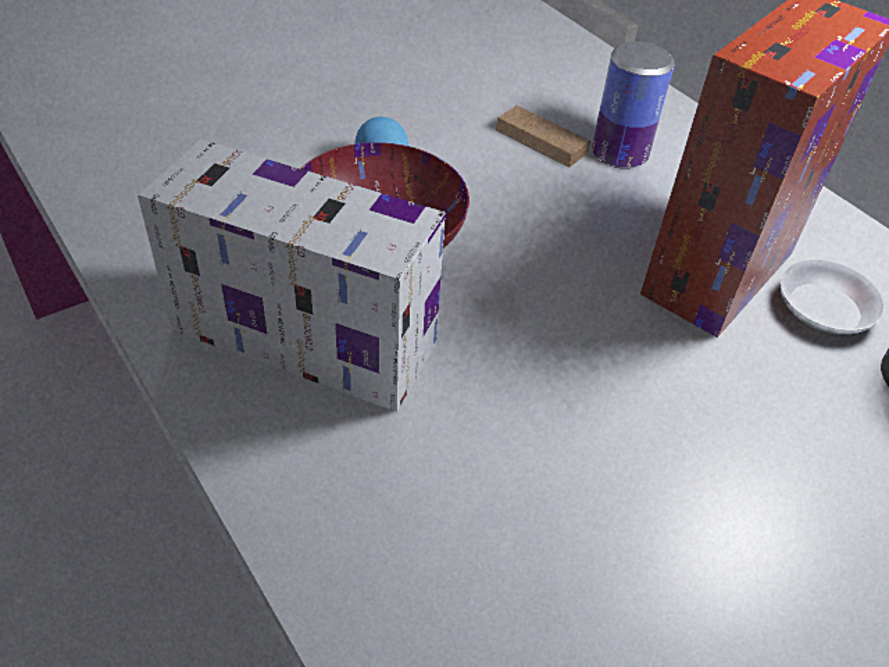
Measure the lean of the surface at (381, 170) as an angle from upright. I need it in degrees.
36
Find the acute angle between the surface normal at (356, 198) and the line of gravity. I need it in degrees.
0
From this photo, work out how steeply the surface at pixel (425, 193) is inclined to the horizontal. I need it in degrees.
45
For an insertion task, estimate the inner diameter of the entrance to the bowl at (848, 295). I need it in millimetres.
92
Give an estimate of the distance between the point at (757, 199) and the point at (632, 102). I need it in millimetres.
259
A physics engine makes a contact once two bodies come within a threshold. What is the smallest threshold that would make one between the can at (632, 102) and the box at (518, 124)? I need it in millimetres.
5
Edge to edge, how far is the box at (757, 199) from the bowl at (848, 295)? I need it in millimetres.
11
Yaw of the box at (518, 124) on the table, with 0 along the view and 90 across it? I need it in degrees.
53
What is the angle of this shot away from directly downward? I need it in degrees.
43
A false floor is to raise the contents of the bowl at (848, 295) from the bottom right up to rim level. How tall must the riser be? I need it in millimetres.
19
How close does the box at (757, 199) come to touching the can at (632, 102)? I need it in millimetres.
109
